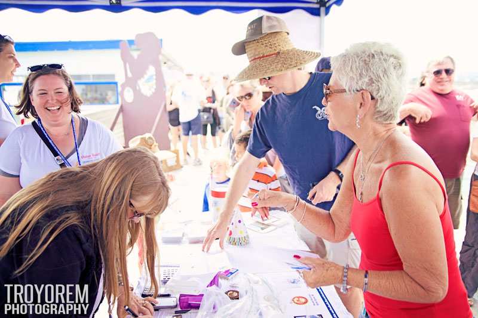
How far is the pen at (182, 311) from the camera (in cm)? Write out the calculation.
Opposite edges: (174, 311), (190, 311)
True size across the view: about 6.1 cm
Size in the image = 190 - 174 = 16 px
Focal length: about 340 px
Distance from the camera = focal length * true size / size in the image = 340 * 6.1 / 16 = 129.6 cm
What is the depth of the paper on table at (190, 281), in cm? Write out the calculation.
Opposite edges: (165, 291), (216, 272)
True size across the view: about 23.7 cm
Size in the image = sqrt((216 - 165)^2 + (291 - 272)^2) = 54 px
Distance from the camera = focal length * true size / size in the image = 340 * 23.7 / 54 = 149.2 cm
